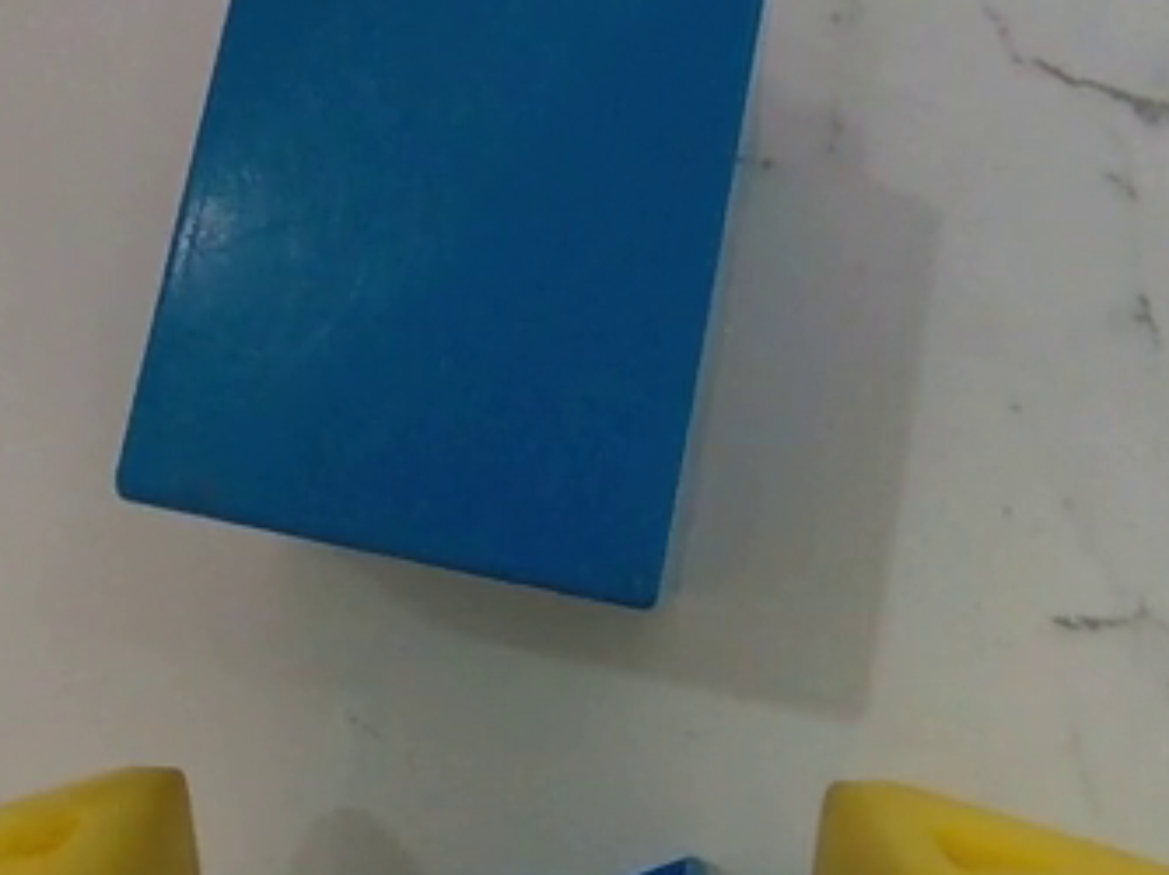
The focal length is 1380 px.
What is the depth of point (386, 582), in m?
0.107
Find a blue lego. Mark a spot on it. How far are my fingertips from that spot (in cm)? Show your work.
Where the fingertips would meet: pixel (508, 847), depth: about 9.3 cm
Blue lego: pixel (435, 320), depth: about 7.8 cm
Forward = object depth - fingertip depth = 7.8 - 9.3 = -1.5 cm
Right of the fingertips: about -0.4 cm
Down from the fingertips: about -3.6 cm
Distance = sqrt(forward^2 + right^2 + down^2) = sqrt((-1.5)^2 + (-0.4)^2 + (-3.6)^2) = 3.9 cm
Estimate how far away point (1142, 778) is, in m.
0.096
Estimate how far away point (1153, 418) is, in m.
0.100
